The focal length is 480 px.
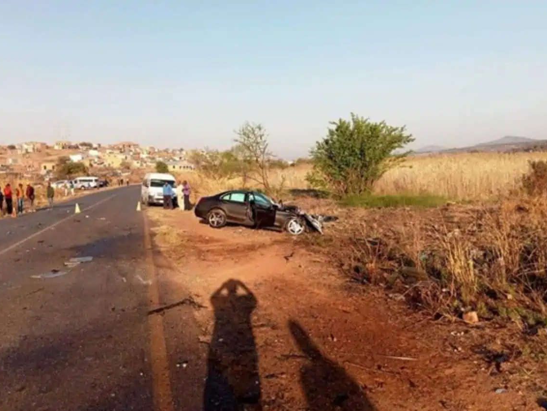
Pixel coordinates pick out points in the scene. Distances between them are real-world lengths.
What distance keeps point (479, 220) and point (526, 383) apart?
394 inches

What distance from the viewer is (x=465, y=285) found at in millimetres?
7099

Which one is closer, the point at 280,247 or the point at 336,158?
the point at 280,247

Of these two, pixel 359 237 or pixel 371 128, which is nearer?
pixel 359 237

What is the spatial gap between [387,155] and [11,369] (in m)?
20.7

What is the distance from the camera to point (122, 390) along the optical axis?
14.5ft

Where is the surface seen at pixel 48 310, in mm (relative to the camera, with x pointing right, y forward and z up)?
(-3423, 7264, -1590)

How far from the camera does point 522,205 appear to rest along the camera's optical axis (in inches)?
596

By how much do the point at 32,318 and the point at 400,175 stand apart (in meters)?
23.1

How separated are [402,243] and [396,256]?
39 centimetres

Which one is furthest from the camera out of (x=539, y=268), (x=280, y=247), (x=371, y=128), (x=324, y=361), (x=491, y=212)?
(x=371, y=128)

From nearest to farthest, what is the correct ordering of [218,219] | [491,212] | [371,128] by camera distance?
[491,212] < [218,219] < [371,128]

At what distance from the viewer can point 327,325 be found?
6.38 metres

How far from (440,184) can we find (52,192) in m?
25.6

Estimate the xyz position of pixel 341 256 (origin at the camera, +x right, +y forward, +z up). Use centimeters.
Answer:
(154, 1087, -114)

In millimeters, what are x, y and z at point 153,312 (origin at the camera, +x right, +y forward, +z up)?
(-1770, 7044, -1575)

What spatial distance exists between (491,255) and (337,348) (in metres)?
4.85

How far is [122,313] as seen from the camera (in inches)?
277

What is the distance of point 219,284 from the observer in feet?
29.3

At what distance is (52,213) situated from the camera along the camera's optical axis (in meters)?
26.2

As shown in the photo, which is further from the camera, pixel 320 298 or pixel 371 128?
pixel 371 128

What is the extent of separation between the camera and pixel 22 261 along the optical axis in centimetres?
1143

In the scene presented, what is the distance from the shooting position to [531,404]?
4070 millimetres
